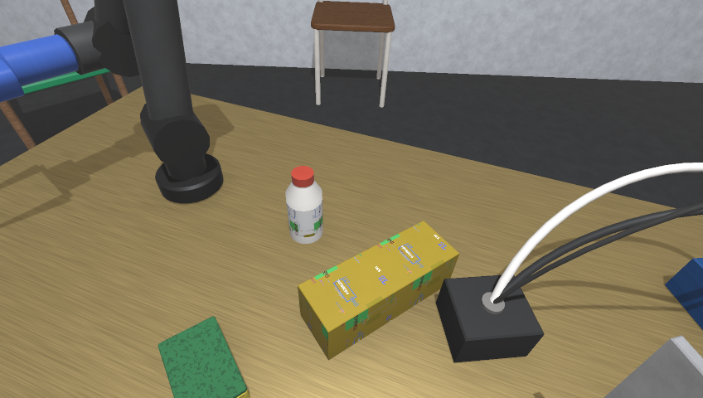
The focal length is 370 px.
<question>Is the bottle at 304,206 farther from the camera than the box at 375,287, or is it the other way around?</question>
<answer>The bottle</answer>
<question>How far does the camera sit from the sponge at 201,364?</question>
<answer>390 millimetres</answer>
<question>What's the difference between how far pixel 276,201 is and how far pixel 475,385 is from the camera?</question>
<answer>203 millimetres</answer>
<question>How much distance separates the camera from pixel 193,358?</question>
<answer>394 millimetres</answer>
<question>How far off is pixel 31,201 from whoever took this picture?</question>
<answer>594 millimetres</answer>
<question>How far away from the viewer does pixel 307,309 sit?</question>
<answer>422 millimetres</answer>
